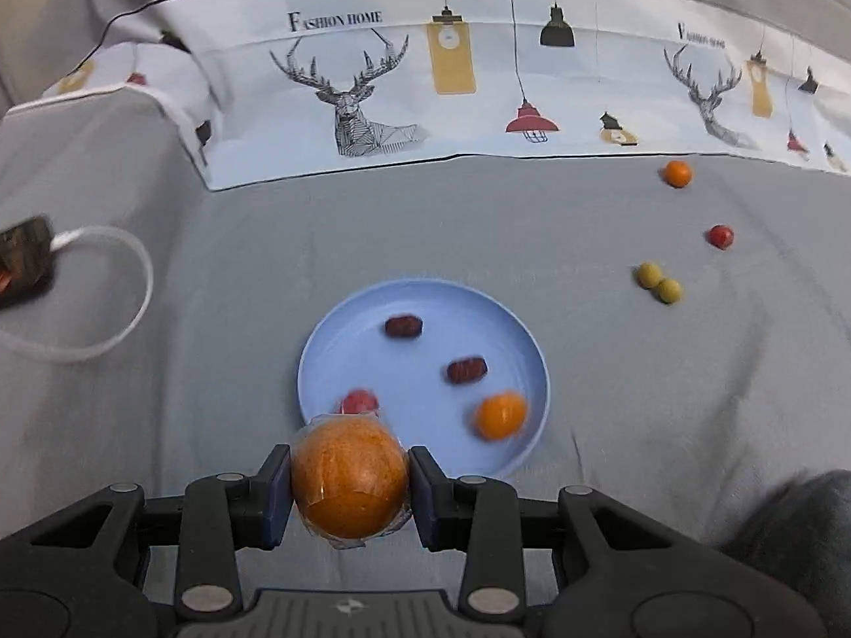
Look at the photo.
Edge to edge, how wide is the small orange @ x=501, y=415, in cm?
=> about 4.6 centimetres
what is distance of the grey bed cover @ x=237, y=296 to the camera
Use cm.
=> about 47.1 centimetres
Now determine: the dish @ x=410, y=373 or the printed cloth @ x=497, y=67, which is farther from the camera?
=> the printed cloth
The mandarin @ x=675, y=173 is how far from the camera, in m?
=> about 0.518 metres
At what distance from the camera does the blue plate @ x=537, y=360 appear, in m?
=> about 0.377 metres
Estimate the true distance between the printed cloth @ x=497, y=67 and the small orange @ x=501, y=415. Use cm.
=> about 51.8 centimetres
